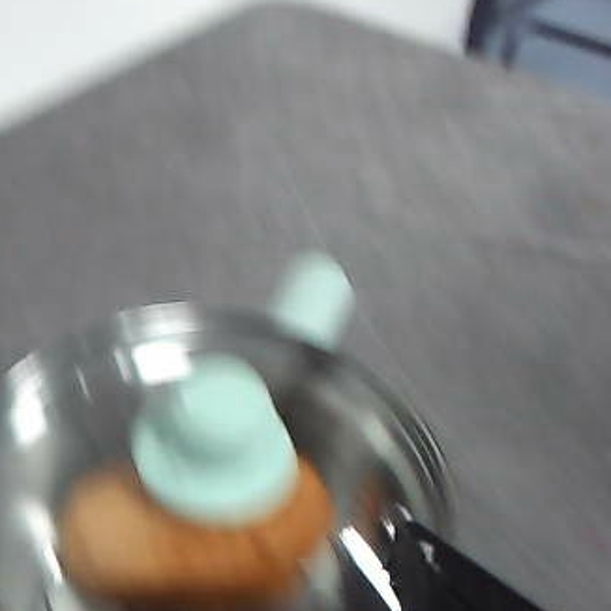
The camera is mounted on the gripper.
<question>A scanner reads this picture one horizontal line at a time, beginning with the bottom line. Which of the lid at [214, 443] or the orange-brown potato at [195, 551] does it reach first?
[A] the orange-brown potato
[B] the lid</question>
<answer>A</answer>
<question>With the camera turning rightward, would whatever is at the centre of the current view leave the shot earlier or later than the orange-brown potato at [195, 551]?
[A] earlier
[B] later</question>
<answer>B</answer>
<question>To move the orange-brown potato at [195, 551] to the centre of the picture, should it be slid left or right?
[A] right
[B] left</question>
<answer>A</answer>
